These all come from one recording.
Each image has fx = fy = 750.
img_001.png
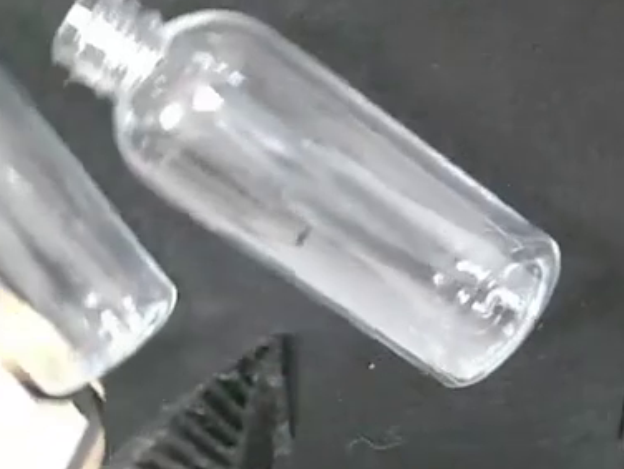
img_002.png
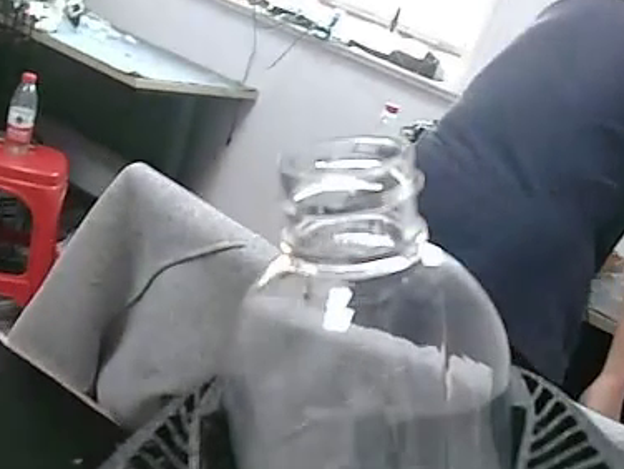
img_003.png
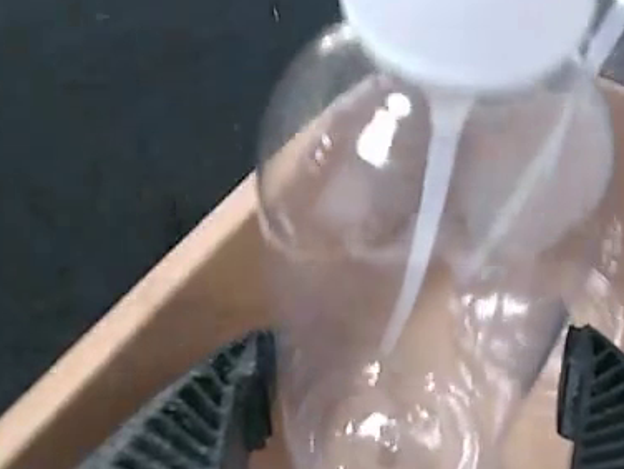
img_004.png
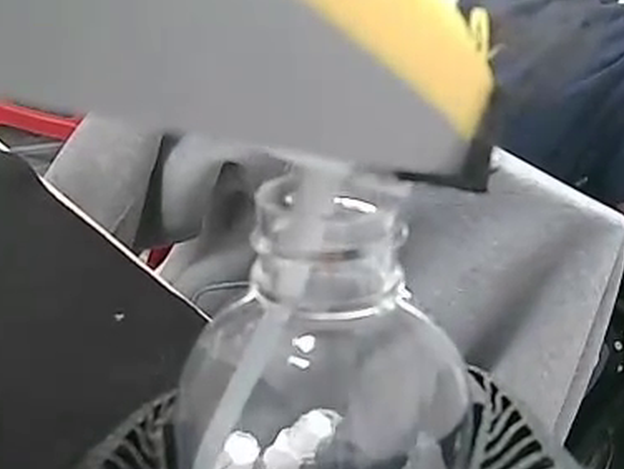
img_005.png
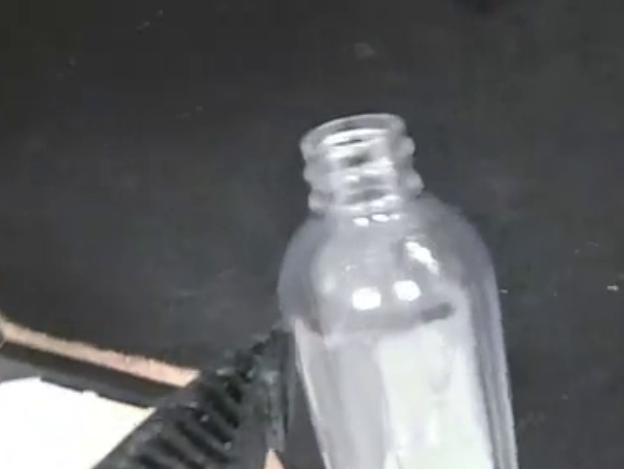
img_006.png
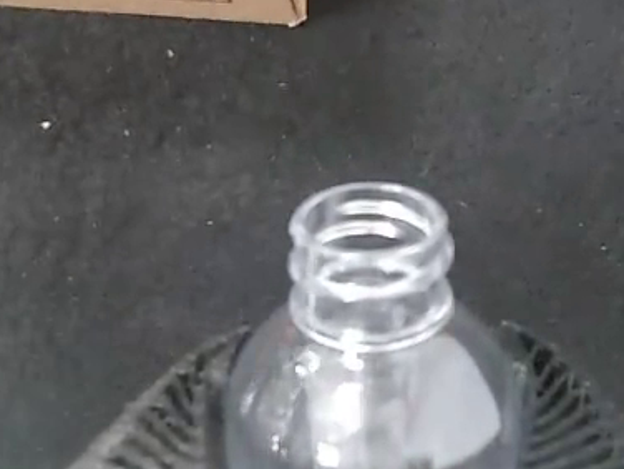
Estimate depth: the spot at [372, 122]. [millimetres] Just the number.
194
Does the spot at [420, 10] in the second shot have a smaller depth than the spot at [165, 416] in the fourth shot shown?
No.
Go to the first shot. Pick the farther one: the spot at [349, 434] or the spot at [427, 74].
spot at [349, 434]
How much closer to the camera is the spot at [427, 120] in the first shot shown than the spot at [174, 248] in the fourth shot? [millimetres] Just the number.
758
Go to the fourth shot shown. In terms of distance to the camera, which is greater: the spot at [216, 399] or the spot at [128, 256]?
spot at [128, 256]
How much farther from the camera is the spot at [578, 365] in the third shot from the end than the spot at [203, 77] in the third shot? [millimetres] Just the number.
480
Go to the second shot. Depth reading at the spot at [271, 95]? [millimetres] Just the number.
2768
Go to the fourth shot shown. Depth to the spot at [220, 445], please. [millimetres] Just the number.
106
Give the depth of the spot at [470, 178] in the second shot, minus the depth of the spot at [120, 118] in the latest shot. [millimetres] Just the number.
788
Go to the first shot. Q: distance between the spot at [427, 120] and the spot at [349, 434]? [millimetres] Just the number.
101
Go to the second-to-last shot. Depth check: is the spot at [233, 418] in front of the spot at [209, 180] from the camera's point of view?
Yes.
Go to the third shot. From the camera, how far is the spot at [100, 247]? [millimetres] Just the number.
197
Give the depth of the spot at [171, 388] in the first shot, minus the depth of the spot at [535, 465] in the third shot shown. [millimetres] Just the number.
76
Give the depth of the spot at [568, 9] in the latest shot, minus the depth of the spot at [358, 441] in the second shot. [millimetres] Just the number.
77
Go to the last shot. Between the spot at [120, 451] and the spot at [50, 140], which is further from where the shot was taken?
spot at [50, 140]
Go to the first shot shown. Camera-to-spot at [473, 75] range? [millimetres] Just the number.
171
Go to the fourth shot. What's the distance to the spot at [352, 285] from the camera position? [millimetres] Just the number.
105
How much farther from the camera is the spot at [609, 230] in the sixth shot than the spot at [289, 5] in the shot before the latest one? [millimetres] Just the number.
44
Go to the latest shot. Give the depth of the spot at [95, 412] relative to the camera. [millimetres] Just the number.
194
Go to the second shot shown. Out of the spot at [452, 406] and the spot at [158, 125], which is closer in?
spot at [452, 406]
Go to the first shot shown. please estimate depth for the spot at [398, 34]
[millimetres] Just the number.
170
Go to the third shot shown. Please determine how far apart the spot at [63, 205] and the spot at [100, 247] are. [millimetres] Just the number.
19
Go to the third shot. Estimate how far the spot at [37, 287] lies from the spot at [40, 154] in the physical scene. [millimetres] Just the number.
48
